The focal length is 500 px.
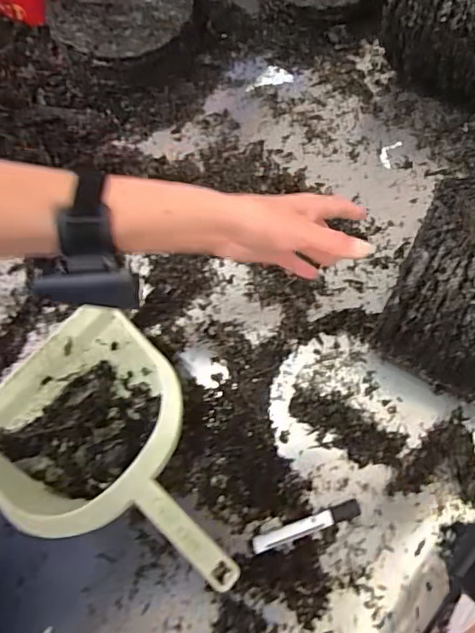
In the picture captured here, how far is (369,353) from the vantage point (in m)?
0.63

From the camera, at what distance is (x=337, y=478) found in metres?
0.60

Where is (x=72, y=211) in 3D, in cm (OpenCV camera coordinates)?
(-10.8, -7.3, 35.9)

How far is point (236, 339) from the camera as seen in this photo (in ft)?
2.17

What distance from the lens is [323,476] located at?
60.3cm

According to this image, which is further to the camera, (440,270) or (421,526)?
(421,526)

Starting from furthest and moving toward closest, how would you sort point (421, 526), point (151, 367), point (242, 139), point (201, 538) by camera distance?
point (242, 139) → point (151, 367) → point (421, 526) → point (201, 538)

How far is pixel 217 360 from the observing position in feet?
2.15

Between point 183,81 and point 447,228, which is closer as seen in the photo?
point 447,228

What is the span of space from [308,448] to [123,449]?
0.21 m

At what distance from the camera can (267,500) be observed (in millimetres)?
604

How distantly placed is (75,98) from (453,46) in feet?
1.82

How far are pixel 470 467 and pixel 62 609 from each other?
47.8 centimetres

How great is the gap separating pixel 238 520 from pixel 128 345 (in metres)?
0.25

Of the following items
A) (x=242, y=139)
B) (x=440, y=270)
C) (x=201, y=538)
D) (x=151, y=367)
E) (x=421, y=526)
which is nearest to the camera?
(x=440, y=270)

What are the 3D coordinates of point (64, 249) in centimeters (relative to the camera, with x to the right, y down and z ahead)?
(-12.0, -5.0, 38.3)

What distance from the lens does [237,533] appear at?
0.60 m

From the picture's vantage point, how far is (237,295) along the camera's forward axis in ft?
2.21

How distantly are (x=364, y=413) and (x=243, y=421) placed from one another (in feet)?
0.49

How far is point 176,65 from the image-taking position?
0.77 m

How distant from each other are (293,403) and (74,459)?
259 millimetres

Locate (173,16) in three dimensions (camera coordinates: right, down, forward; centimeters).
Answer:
(-9.0, -43.7, 72.5)

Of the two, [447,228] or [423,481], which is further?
[423,481]
